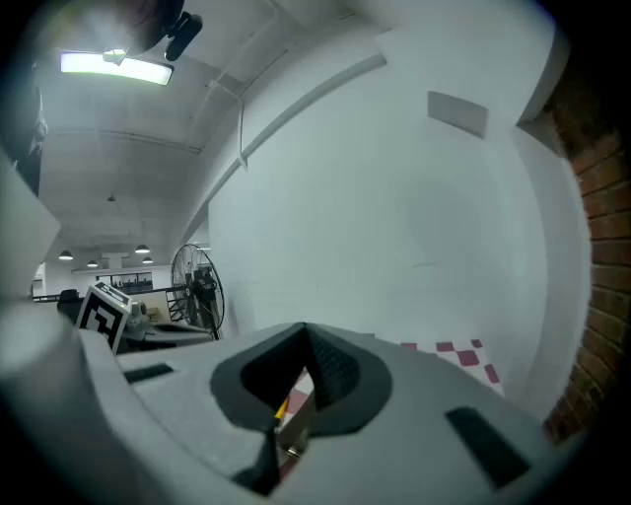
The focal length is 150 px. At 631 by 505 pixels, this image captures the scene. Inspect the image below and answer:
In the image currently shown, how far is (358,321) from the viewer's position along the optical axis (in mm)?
591

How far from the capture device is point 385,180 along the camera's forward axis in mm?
518

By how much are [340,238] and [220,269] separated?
1.319m

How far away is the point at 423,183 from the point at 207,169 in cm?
219.6

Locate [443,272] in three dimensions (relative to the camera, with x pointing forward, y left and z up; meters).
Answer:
(0.417, -0.437, -0.073)

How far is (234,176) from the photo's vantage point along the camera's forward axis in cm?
119.1

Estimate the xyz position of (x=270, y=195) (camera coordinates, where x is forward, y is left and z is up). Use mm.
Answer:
(888, 284, 351)

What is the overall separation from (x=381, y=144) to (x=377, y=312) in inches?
27.20

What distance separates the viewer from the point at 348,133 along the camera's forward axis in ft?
1.932

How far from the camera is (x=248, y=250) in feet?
3.380

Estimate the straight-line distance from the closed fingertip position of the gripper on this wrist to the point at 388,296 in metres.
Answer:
0.521

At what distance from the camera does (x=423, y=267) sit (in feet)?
1.495

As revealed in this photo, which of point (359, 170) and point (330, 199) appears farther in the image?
point (330, 199)

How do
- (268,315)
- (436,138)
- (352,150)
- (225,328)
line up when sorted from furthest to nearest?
(225,328) > (268,315) > (352,150) > (436,138)

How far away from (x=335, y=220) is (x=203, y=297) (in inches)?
46.75

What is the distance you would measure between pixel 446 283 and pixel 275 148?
3.836ft

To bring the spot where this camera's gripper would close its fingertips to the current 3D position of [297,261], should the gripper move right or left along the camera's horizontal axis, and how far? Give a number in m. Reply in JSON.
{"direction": "left", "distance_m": 0.089}

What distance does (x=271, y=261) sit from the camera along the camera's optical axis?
34.99 inches

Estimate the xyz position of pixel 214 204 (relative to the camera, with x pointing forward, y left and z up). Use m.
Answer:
(1.457, 1.143, 0.528)

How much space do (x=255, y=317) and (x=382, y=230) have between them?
3.330 ft

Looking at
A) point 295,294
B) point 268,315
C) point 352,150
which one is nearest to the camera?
point 352,150

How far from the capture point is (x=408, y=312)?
1.574ft

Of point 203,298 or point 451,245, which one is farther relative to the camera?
point 203,298

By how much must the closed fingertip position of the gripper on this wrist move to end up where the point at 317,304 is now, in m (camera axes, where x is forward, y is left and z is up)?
(0.600, -0.019, -0.206)

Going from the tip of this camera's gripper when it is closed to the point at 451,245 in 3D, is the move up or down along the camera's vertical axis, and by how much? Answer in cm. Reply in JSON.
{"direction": "up", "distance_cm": 7.4}

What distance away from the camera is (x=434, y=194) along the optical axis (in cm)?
42.5
